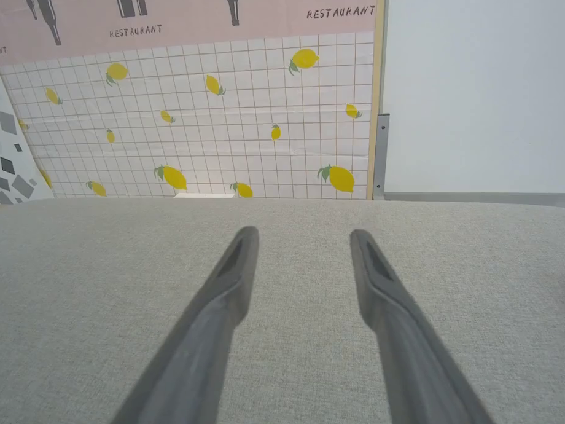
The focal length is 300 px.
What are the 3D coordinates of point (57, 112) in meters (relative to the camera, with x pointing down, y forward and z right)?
(-0.344, 1.056, -0.777)

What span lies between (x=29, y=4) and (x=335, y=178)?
1.062 meters

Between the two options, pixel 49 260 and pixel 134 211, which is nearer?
pixel 49 260

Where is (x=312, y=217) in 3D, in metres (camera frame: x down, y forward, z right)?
(0.007, 0.422, 0.043)

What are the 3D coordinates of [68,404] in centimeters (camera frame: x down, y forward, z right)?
(13.8, 21.9, -15.3)

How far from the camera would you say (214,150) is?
100.6 cm

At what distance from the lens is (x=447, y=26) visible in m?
0.831

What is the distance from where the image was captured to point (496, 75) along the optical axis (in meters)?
0.863

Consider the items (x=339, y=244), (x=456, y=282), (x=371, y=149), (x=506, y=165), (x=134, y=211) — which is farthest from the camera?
(x=506, y=165)

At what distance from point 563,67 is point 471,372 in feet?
3.472

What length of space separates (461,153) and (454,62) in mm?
291

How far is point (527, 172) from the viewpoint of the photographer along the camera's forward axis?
0.978m

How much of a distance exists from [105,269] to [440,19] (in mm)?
1009

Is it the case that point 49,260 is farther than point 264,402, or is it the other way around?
point 49,260

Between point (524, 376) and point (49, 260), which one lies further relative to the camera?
point (49, 260)

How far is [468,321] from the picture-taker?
244mm

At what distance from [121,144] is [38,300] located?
2.886 ft

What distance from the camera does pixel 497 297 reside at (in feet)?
0.869

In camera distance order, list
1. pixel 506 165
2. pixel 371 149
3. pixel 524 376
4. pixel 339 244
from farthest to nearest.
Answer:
pixel 506 165 → pixel 371 149 → pixel 339 244 → pixel 524 376

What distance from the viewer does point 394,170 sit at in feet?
3.496

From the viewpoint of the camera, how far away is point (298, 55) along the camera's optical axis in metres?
0.823

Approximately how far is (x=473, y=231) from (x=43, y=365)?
0.453 m

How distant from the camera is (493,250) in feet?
1.064
